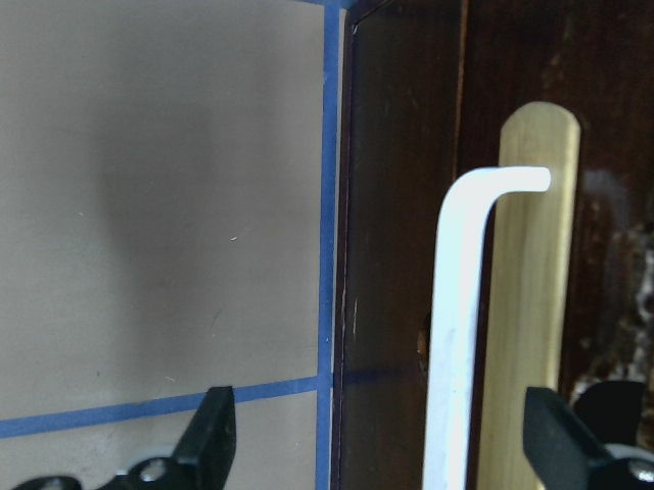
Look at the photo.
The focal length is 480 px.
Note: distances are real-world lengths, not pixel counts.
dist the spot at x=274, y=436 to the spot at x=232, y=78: 22.5 cm.
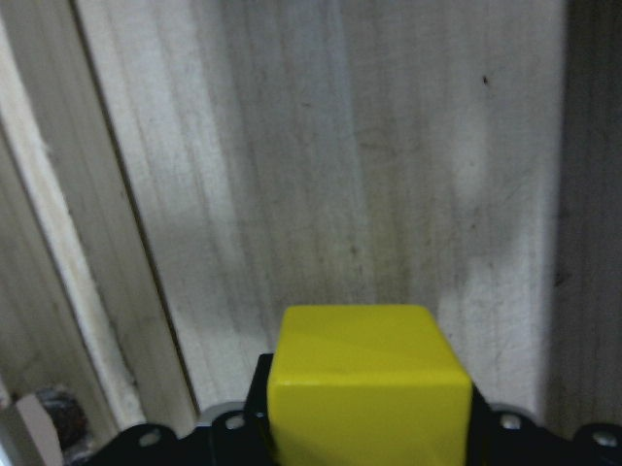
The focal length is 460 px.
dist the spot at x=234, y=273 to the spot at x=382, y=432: 8.3 cm.
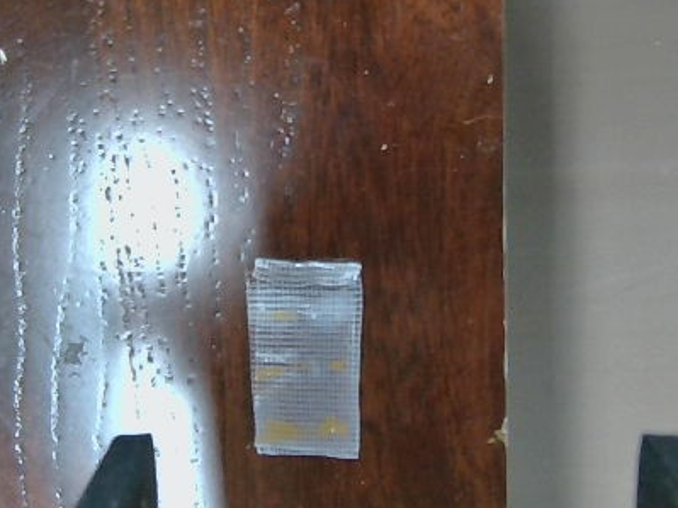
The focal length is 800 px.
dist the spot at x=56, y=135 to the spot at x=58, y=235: 2.9 cm.
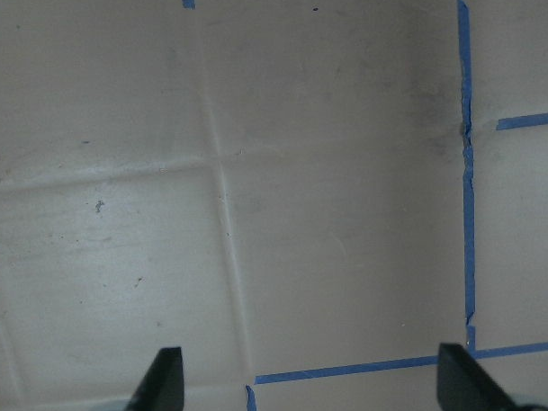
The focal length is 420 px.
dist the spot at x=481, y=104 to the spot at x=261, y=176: 21.6 cm.
